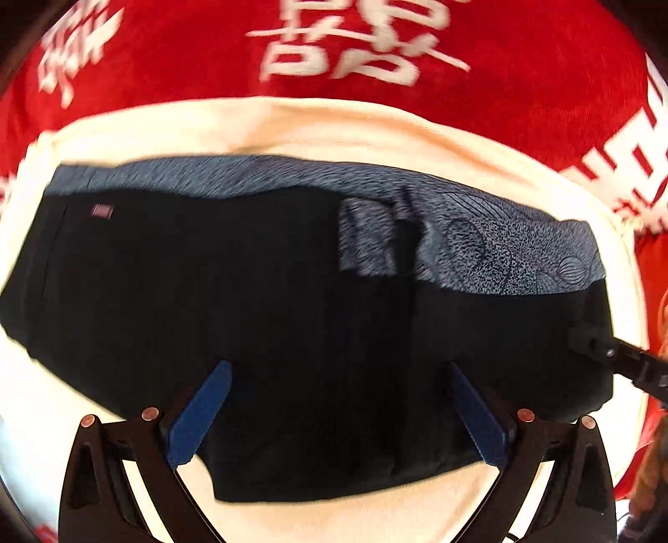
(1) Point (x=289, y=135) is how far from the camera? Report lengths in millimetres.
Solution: 160
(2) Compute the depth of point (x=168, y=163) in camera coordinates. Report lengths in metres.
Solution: 0.156
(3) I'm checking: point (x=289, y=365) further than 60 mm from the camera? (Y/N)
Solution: Y
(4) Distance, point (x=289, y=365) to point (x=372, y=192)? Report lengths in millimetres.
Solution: 118
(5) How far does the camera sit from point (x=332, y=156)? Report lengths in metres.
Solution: 0.164
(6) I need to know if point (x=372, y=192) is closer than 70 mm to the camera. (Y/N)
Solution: N
